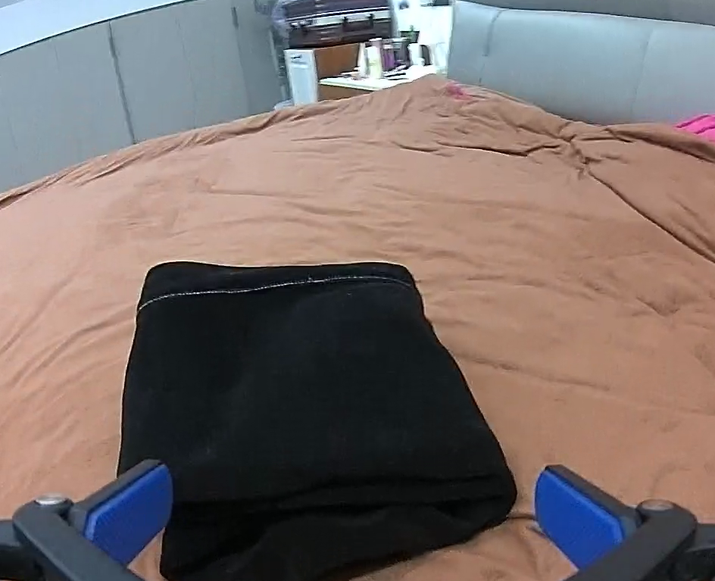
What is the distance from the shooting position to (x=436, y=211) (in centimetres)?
89.8

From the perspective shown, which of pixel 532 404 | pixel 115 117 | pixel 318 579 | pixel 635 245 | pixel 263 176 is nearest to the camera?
pixel 318 579

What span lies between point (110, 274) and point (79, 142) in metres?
3.83

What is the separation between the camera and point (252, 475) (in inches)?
13.86

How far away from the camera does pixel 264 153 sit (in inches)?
54.56

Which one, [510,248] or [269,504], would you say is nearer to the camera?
[269,504]

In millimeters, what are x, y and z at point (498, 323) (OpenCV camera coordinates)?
(151, 35, 593)

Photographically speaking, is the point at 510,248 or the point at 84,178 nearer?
the point at 510,248

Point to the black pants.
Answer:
(296, 422)

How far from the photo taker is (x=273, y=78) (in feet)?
14.98

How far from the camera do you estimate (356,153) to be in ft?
4.17

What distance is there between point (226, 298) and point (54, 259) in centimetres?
59.9

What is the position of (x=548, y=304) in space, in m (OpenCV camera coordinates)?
(0.215, 0.013, 0.615)

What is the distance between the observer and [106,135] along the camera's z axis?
13.418 feet

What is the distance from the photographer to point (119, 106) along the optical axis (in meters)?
4.07

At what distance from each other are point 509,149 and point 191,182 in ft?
2.33

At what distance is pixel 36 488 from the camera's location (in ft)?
1.42

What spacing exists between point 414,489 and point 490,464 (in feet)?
0.17
